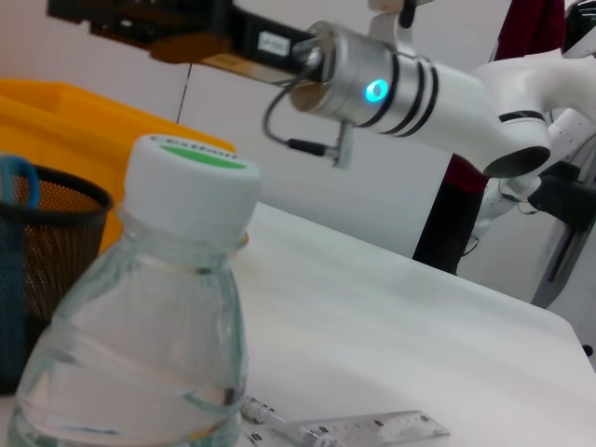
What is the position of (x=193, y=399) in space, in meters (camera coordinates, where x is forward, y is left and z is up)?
(0.140, 0.024, -0.043)

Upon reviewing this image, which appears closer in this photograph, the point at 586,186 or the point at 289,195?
the point at 289,195

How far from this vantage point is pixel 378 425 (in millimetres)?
373

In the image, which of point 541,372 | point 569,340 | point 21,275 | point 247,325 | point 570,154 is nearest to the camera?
point 21,275

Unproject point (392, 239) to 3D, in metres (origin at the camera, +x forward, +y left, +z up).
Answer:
(0.822, -0.146, -0.020)

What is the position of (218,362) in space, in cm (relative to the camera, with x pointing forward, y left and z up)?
(14.5, 1.9, -3.5)

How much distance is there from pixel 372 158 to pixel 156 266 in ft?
2.26

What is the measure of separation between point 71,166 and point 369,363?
0.27 m

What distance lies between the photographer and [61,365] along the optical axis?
13.3cm

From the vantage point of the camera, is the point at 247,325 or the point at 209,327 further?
the point at 247,325

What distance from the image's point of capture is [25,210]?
27.1 cm

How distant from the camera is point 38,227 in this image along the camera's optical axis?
278 millimetres

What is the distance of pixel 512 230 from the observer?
1971mm

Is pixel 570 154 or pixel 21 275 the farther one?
pixel 570 154

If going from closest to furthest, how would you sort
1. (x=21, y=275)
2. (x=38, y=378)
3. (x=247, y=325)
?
(x=38, y=378), (x=21, y=275), (x=247, y=325)

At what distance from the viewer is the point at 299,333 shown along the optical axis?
46.5 centimetres

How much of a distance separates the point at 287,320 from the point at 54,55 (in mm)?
553

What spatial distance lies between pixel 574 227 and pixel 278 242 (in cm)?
138.5

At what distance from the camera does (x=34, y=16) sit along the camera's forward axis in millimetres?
785

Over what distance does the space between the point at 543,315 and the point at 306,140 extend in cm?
38.7

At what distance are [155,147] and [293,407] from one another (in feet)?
0.90

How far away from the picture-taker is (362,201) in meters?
0.82

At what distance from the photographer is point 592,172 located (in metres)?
1.76
